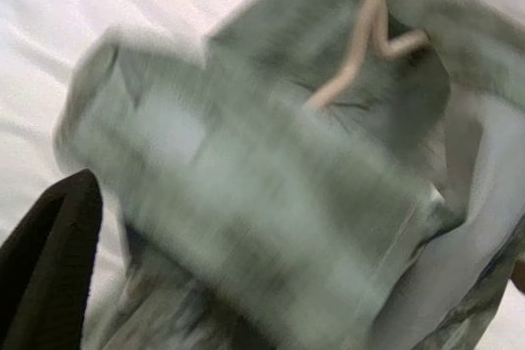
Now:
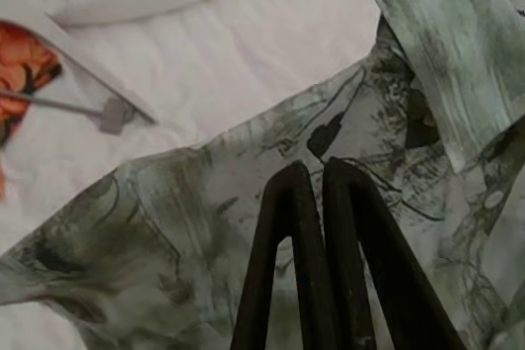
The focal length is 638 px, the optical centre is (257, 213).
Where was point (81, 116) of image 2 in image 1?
out of view
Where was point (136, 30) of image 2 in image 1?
out of view
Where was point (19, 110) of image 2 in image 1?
out of view
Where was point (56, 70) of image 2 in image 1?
out of view
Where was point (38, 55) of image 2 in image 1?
out of view
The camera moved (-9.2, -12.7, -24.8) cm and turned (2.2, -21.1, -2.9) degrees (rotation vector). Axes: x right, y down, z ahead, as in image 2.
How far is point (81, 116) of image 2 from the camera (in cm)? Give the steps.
Match in image 1: out of view, so can't triangulate
Estimated depth: about 87.9 cm
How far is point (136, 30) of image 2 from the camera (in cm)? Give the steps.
Match in image 1: out of view, so can't triangulate
Estimated depth: about 99.8 cm
